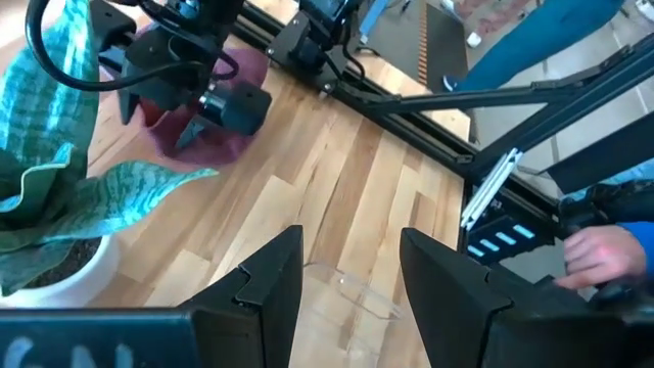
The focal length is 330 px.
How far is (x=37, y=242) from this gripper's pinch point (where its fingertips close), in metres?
0.21

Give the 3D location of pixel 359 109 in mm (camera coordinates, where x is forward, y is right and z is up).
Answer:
(579, 52, 134)

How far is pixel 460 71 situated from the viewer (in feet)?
8.53

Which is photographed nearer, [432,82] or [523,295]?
[523,295]

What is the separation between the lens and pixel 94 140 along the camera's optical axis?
1.237 ft

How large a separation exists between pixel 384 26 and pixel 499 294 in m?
2.68

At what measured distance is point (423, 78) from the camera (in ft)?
7.62

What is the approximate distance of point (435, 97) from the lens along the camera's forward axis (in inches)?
20.49

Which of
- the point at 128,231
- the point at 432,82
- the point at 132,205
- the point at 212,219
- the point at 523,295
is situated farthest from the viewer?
the point at 432,82

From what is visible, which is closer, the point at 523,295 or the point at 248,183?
the point at 523,295

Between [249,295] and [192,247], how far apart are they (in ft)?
1.11

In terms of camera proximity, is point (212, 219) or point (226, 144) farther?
point (226, 144)

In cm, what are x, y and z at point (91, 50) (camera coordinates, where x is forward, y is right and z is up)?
(20.0, -14.5, 8.3)

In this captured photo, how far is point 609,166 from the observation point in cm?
188.0

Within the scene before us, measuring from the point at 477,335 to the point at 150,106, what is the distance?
45.2 centimetres

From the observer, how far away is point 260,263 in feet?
0.25

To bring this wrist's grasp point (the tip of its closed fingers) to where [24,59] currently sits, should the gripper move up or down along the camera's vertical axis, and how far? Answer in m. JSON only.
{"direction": "up", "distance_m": 0.093}

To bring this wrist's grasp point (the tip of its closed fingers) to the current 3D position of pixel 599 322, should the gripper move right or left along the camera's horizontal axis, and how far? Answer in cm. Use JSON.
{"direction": "right", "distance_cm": 2.2}

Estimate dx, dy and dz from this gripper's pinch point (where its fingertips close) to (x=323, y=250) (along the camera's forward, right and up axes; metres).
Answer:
(0.325, -0.018, -0.065)

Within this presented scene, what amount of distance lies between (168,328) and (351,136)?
0.53 metres

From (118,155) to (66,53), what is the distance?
0.21 metres

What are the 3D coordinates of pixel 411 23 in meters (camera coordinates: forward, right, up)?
(2.633, 0.655, 1.311)

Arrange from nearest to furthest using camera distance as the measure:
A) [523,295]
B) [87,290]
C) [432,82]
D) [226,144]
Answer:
[523,295] → [87,290] → [226,144] → [432,82]

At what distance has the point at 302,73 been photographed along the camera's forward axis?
21.46 inches

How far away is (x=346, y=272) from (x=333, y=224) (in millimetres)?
67

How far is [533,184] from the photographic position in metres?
0.68

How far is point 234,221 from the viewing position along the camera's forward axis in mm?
404
